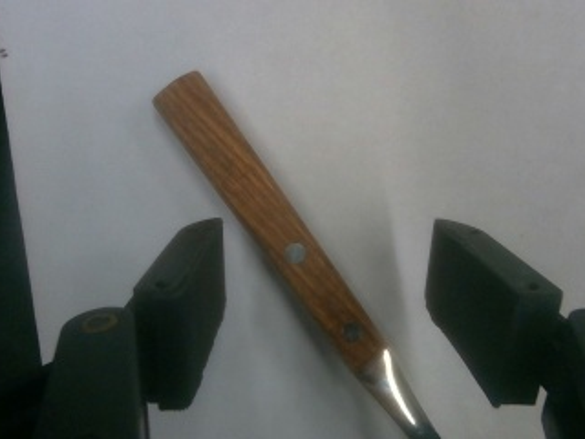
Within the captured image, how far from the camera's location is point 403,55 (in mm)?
131

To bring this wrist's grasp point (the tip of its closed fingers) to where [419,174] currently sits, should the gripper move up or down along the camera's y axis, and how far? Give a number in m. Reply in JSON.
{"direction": "up", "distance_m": 0.021}

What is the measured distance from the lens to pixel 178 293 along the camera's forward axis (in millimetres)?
67

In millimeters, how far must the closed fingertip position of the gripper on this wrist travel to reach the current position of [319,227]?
16

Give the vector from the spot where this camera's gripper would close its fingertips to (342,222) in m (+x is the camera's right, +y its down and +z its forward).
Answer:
(0.008, -0.006, 0.016)

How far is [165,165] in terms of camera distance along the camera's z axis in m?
0.127

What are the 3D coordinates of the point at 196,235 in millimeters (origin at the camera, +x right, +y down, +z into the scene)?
(-21, 3, 88)

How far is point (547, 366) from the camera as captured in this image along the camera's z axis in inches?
2.72

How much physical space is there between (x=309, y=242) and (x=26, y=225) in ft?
0.297

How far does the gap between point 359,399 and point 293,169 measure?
0.252 ft

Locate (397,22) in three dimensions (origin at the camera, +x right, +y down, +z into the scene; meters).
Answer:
(0.035, -0.065, 0.131)

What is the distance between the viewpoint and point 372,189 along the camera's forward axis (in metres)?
0.129

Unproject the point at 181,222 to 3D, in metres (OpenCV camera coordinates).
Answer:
(-0.035, 0.001, 0.127)

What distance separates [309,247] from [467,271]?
4.9 centimetres

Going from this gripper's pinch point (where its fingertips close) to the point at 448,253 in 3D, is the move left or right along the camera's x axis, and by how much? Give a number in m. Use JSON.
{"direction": "right", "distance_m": 0.026}

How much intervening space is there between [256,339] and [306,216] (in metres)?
0.042

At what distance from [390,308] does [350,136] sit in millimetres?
57

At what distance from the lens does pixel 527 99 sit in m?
0.132

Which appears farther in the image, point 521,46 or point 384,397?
point 521,46

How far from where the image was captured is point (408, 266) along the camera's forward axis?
0.129 meters

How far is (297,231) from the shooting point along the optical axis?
11.9 centimetres

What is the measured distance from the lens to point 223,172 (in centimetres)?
11.8

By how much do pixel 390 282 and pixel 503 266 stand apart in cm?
5.5
